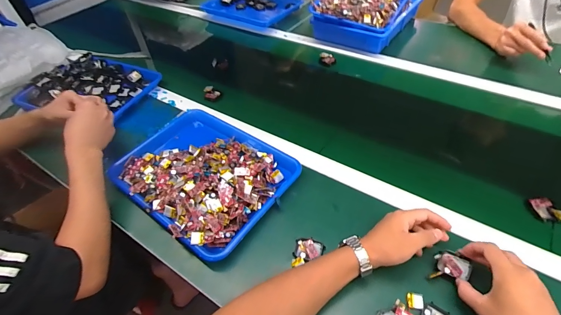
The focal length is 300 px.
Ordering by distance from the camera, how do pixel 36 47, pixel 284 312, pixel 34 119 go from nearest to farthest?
pixel 284 312 → pixel 34 119 → pixel 36 47

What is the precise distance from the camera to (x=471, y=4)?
901 millimetres

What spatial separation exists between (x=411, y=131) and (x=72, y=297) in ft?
4.200

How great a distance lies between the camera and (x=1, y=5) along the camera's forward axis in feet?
3.149

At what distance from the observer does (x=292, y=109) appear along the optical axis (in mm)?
1601

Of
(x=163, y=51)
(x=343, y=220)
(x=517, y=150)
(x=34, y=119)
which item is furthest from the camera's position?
(x=163, y=51)

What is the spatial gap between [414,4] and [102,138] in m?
0.956

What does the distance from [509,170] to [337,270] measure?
1.080m

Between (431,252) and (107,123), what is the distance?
0.617m

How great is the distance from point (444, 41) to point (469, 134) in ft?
1.476

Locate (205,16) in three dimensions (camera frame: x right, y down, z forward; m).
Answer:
(-0.272, -0.514, 1.104)

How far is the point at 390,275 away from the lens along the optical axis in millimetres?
455

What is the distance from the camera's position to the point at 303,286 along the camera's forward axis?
1.322 ft

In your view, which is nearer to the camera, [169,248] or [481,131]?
[169,248]

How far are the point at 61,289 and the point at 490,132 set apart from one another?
1.358 m

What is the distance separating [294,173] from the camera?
569mm

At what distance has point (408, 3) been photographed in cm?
94.3

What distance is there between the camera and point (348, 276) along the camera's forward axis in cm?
41.9

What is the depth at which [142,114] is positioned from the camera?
2.484 ft

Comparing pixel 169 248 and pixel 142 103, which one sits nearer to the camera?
pixel 169 248

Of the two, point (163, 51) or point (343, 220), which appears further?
point (163, 51)

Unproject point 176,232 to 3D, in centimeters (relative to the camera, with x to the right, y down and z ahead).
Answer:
(-16.8, 12.1, 48.9)

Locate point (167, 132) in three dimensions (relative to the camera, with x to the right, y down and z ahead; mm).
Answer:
(-254, -57, 684)
